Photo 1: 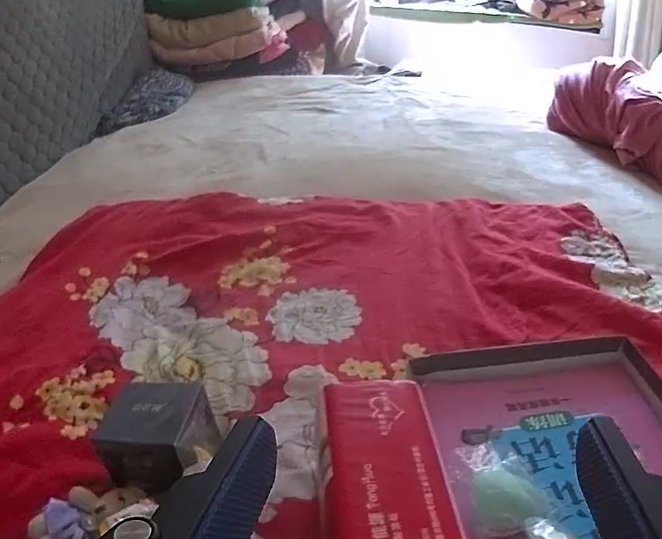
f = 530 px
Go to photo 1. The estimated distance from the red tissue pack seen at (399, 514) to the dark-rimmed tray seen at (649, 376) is 31 cm.
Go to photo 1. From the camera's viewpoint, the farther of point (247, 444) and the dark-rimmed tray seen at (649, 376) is the dark-rimmed tray seen at (649, 376).
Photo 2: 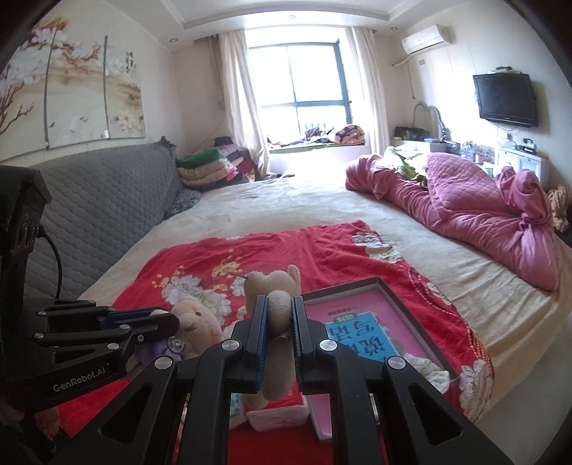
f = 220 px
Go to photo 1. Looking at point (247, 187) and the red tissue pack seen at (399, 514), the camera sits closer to the red tissue pack seen at (399, 514).
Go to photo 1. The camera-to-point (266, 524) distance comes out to 36 cm.
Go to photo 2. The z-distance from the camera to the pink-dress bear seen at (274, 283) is 15 cm.
